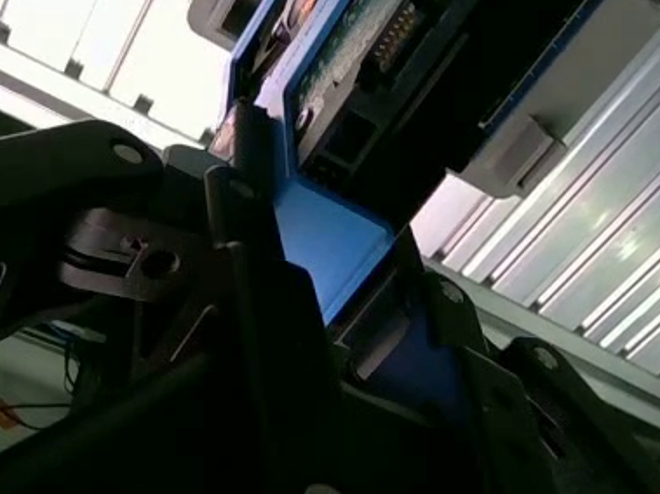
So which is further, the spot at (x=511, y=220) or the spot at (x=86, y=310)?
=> The spot at (x=511, y=220)
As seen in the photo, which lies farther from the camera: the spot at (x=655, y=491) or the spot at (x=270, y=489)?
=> The spot at (x=655, y=491)
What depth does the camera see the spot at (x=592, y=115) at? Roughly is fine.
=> 386 millimetres
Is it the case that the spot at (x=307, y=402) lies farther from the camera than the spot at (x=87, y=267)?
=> No
